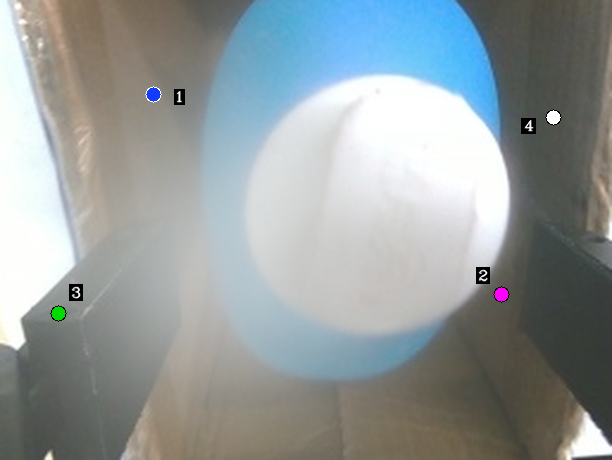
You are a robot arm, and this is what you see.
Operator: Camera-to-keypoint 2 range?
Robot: About 0.135m.
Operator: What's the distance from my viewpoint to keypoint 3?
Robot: About 0.065m.
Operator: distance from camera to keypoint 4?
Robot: About 0.103m.
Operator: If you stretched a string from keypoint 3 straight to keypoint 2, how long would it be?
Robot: About 0.108m.
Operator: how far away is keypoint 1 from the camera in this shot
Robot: About 0.139m.
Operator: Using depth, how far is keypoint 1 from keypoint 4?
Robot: About 0.098m.
